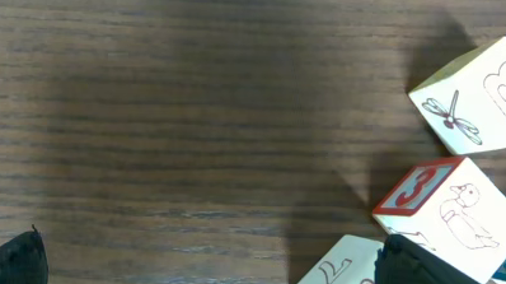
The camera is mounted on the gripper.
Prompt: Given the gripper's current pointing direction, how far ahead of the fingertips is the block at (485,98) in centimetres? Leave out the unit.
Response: 6.1

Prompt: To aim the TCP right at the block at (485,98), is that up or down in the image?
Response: up

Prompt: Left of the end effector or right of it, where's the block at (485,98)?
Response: right

